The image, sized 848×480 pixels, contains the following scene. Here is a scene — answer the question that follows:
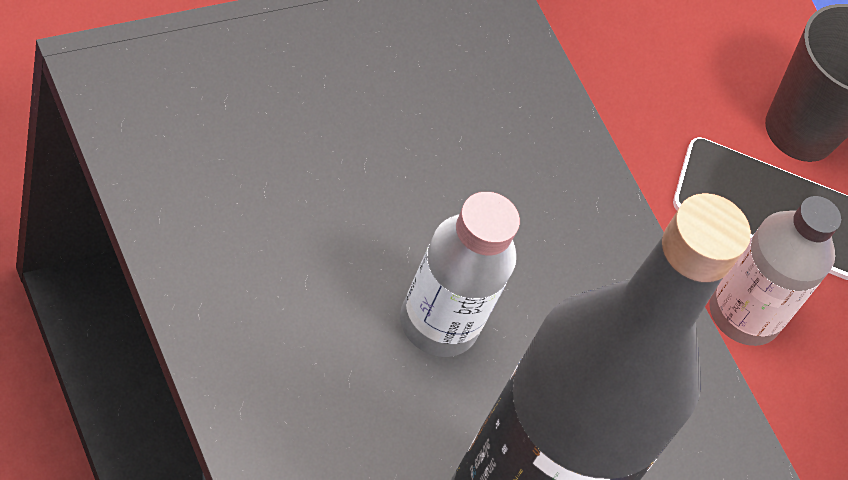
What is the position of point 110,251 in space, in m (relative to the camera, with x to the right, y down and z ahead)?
(-0.217, 0.008, 1.264)

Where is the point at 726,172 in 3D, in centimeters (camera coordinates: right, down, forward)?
(23.8, -5.3, 143.5)

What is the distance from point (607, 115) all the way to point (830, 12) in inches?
7.47

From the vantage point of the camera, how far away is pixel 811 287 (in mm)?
1298

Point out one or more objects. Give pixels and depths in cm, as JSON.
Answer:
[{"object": "bottle", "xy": [613, 363], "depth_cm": 75.7}]

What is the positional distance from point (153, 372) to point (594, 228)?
1.103ft

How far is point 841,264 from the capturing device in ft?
4.64

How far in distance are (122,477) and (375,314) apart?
27.0cm

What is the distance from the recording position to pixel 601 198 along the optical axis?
1.08 meters

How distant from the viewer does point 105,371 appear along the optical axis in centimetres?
121.5

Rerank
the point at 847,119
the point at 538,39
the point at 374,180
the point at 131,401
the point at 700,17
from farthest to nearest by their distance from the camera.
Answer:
the point at 700,17 → the point at 847,119 → the point at 131,401 → the point at 538,39 → the point at 374,180

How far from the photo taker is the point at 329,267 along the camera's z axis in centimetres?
100.9

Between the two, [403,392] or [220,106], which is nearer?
[403,392]

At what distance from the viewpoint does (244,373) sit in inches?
37.89

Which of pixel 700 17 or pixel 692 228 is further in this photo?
pixel 700 17

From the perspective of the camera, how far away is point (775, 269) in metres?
1.28

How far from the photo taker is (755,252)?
129.8 cm

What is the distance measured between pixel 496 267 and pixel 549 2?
608 millimetres
